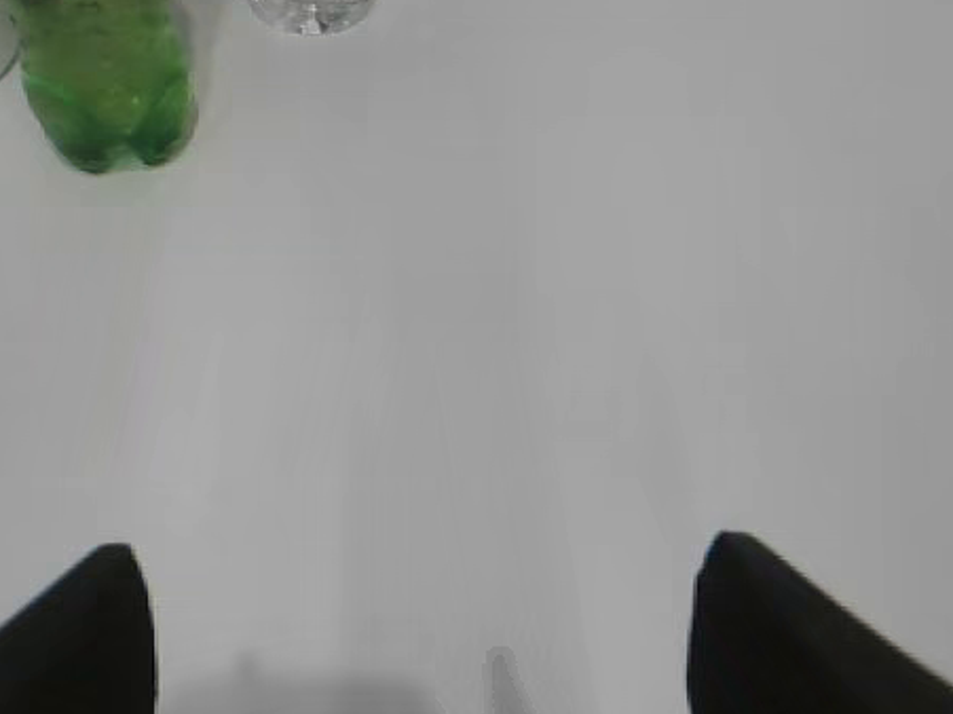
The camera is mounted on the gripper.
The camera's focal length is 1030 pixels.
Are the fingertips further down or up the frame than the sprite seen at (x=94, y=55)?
down
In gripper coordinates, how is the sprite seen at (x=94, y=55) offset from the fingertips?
4.2 inches to the left, 1.4 inches up, 10.6 inches forward
